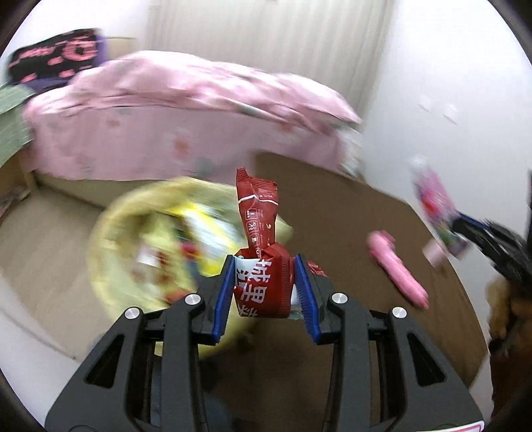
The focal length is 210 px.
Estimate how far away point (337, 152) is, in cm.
57.6
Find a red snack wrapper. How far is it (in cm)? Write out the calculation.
Pixel: (257, 194)
Endpoints: (240, 214), (277, 209)
Apparent span = √((277 − 240)² + (214 − 209)²) = 37 px
True span ≈ 2.6 cm
Distance from the camera = focal length × true span ÷ apparent span = 210 × 2.6 ÷ 37 = 14.8 cm
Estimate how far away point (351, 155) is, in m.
1.79
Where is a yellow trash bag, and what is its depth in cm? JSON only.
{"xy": [113, 243], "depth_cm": 21.0}
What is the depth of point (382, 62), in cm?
152.4
